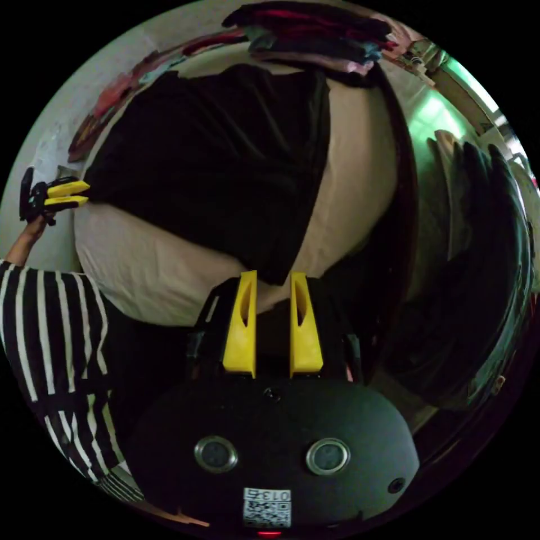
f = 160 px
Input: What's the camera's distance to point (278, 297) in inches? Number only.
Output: 8.1
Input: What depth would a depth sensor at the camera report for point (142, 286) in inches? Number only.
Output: 8.8
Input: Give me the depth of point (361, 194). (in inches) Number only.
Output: 7.1
